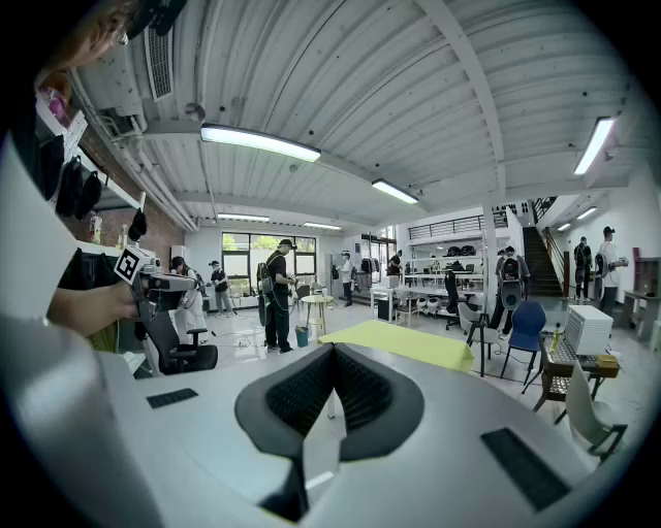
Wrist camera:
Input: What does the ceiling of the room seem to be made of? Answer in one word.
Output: Metal
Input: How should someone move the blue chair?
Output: Hold it firmly by the backrest and lift it clear of the floor so it doesn't scrape or bump the things nearby.
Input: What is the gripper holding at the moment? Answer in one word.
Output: Nothing
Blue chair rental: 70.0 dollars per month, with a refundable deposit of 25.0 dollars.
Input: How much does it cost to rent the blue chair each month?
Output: Renting the blue chair costs 70.0 dollars per month.
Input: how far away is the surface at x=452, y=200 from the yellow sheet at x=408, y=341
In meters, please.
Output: 4.40 m
